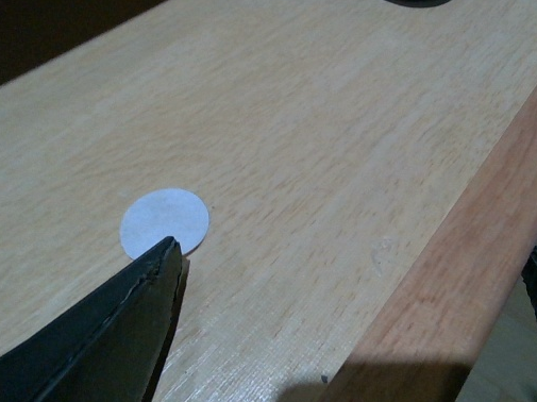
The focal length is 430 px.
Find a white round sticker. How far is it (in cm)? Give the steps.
Location: (165, 222)
Opposite edges: (119, 225), (209, 220)
Span in pixels = √((209 − 119)² + (225 − 220)²) = 90 px
Real span ≈ 2.5 cm
Distance = focal length × real span / span in pixels = 430 × 2.5 / 90 = 11.9 cm
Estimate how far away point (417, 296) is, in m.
0.102
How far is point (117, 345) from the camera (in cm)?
7.5
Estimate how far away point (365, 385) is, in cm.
8.9
